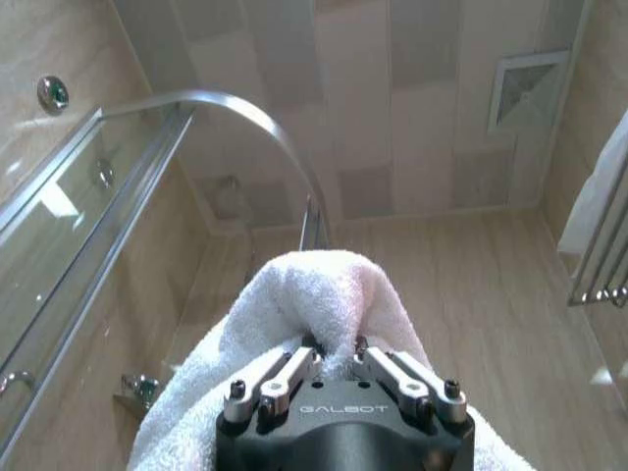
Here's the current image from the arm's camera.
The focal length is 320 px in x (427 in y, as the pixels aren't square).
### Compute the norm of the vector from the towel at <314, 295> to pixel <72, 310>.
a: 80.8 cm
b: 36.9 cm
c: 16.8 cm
a

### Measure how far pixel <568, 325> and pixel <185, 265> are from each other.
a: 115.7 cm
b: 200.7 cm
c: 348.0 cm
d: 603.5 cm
b

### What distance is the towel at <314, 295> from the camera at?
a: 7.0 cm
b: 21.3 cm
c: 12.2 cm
b

